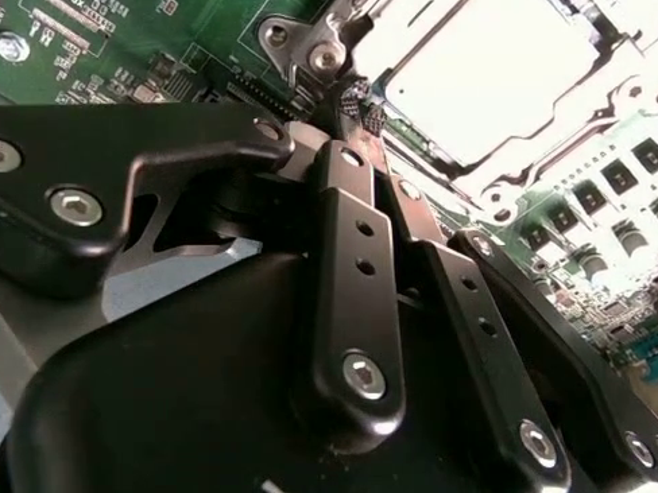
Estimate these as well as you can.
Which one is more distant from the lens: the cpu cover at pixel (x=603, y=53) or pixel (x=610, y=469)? the cpu cover at pixel (x=603, y=53)
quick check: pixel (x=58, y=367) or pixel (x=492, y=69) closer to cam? pixel (x=58, y=367)
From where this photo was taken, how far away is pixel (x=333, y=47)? ~13.3 centimeters
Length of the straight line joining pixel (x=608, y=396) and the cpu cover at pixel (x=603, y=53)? ~8.7 centimeters
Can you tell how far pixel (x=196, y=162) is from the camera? ~10.1 centimeters
